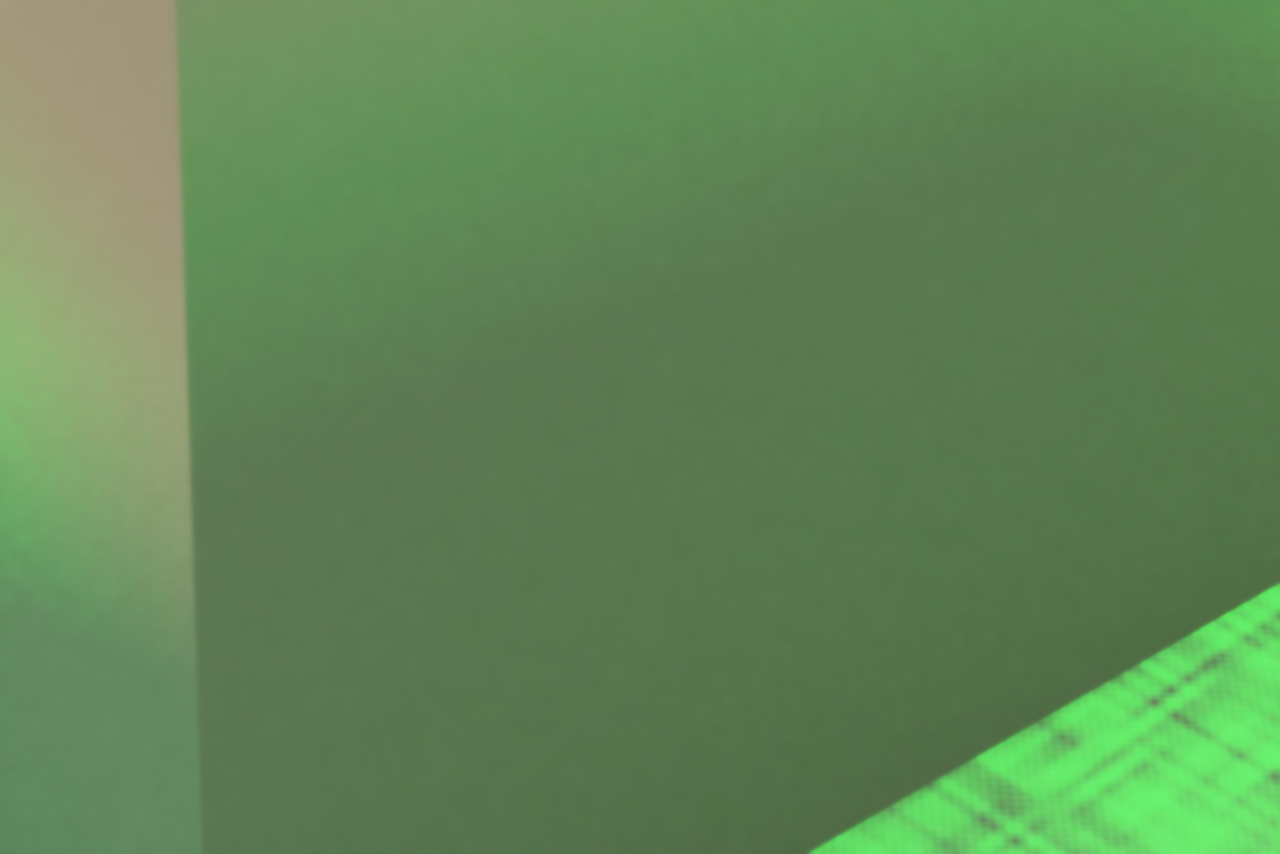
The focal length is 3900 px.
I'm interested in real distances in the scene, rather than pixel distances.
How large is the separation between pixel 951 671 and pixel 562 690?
0.225ft

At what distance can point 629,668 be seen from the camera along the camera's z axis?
1.385 ft

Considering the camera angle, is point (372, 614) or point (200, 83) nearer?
point (200, 83)

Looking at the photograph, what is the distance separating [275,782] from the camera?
39.1cm

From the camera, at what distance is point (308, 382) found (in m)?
0.36

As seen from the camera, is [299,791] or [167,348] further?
[299,791]

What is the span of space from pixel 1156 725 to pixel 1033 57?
106 mm

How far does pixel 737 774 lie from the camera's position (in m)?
0.45

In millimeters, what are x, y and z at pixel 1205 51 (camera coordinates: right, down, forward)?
(64, -42, 440)

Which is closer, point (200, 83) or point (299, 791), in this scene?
point (200, 83)

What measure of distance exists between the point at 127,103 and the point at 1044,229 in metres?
0.13

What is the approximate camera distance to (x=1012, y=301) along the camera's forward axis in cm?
43.8

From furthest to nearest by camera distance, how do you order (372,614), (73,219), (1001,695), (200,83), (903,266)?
1. (1001,695)
2. (903,266)
3. (372,614)
4. (73,219)
5. (200,83)

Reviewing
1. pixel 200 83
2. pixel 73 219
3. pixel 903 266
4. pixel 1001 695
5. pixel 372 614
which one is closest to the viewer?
pixel 200 83

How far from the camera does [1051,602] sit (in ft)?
1.56

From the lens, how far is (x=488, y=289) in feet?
1.24

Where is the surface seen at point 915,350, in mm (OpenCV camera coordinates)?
(30, -8, 430)

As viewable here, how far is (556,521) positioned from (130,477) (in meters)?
0.05

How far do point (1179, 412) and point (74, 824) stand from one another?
14.7cm

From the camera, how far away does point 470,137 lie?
36.4 centimetres

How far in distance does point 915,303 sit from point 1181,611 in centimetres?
9.0

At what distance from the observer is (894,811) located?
0.47 meters

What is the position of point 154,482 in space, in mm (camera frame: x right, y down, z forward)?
(-46, 5, 367)
